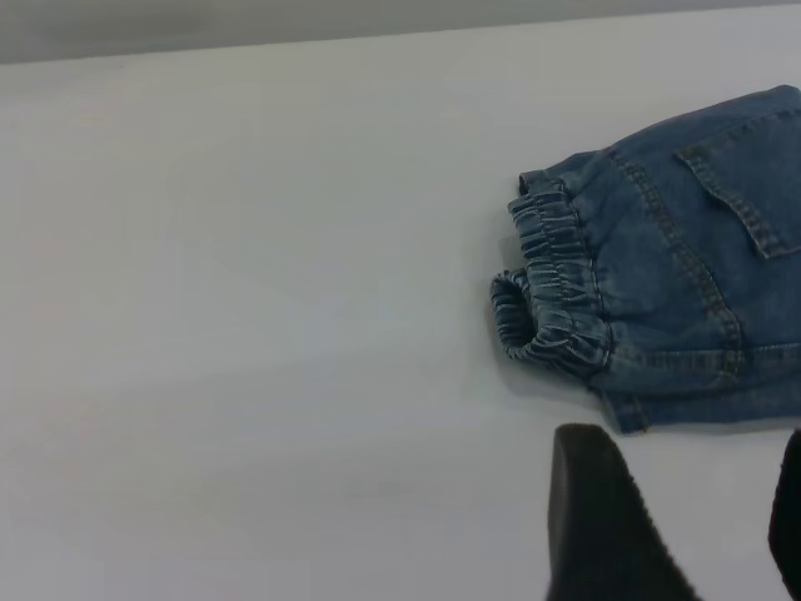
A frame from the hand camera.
A gripper closing on the puckered waistband located at column 552, row 326 needs an opening of about 0.069 m.
Taking depth into account, the denim located at column 655, row 293 and the puckered waistband located at column 552, row 326 are 0.066 m apart.
